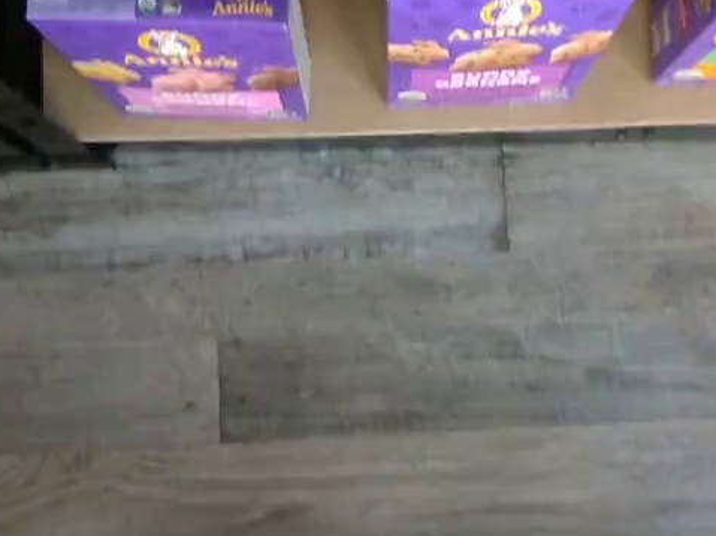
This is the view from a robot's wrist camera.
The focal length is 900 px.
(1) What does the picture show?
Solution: Purple snack boxes, some labelled Annie's, sit on a tan shelf above a grey wood-look plank floor.
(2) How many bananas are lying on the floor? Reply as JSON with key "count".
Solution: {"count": 0}
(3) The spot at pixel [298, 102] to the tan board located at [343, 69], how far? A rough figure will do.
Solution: ~7 centimetres
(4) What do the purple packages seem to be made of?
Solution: They seem to be made of printed cardboard.
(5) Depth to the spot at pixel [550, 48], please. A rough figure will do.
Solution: ~57 centimetres
